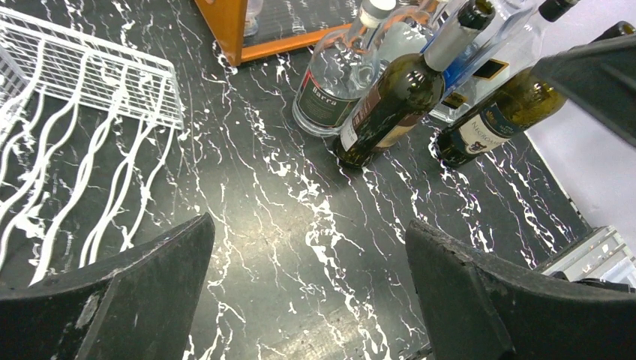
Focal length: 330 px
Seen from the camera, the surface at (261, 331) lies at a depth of 41 cm.
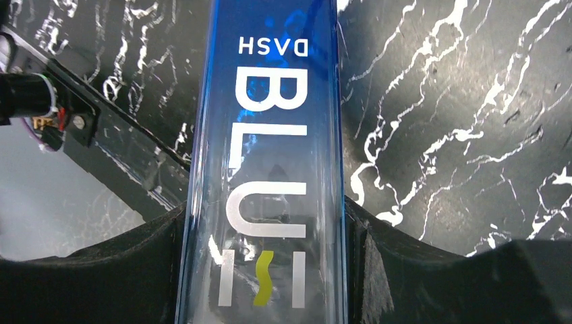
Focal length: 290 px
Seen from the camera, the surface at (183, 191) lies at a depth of 39 cm.
